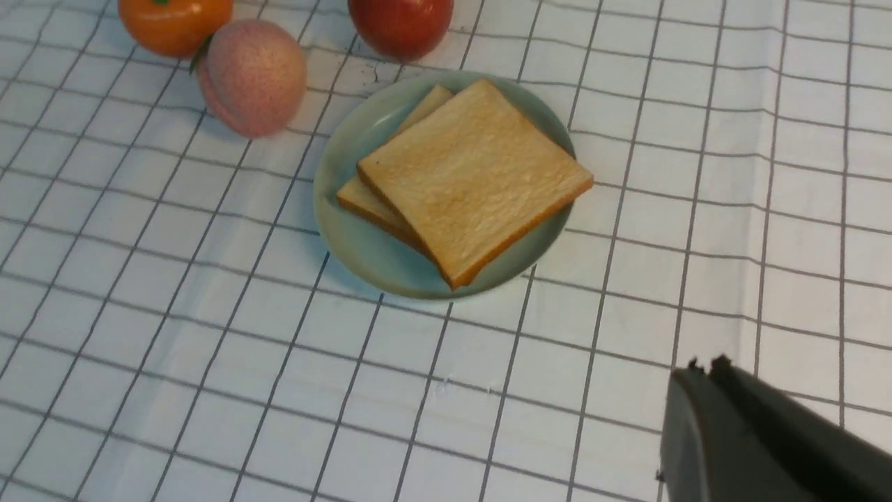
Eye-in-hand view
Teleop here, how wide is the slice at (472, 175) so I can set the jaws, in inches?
Approx. 4.4 in.
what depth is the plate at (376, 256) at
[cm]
Approx. 43.5 cm.
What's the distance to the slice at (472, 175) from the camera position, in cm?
Approx. 41.6 cm.
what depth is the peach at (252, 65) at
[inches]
Approx. 17.2 in.
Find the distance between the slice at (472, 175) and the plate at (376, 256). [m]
Approx. 0.087 m.
